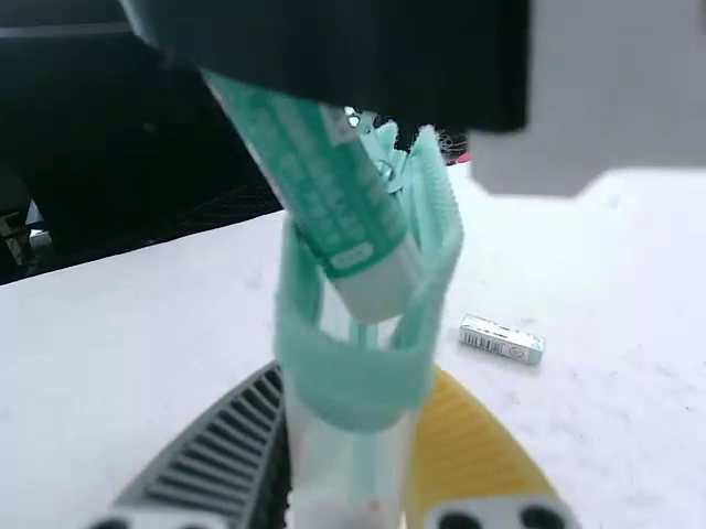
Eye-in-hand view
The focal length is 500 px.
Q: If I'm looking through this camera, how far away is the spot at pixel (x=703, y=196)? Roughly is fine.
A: 55 cm.
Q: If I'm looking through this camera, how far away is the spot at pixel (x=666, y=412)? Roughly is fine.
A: 32 cm.
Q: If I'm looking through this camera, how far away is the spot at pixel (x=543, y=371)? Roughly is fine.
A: 35 cm.
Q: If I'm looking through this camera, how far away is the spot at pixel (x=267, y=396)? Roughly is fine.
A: 11 cm.
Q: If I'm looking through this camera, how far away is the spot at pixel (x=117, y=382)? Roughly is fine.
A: 37 cm.
